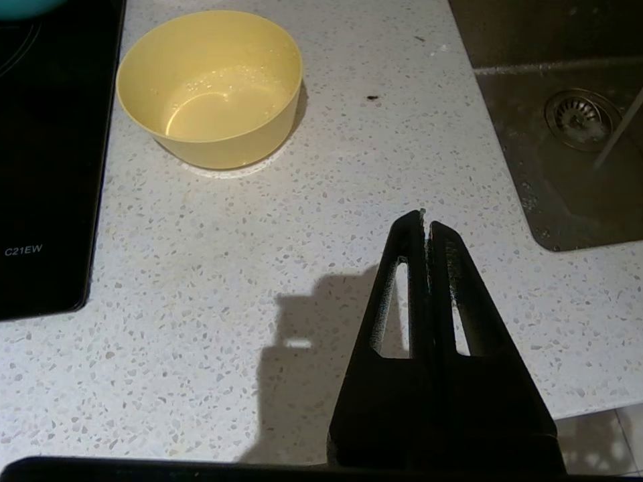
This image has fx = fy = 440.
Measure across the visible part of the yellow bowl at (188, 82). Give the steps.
Real size ≈ 12.5 cm
Edge pixels: (119, 69), (297, 104)
Apparent size = √((297 - 119)² + (104 - 69)²) = 181 px
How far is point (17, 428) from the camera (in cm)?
24.0
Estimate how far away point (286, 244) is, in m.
0.298
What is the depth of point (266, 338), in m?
0.270
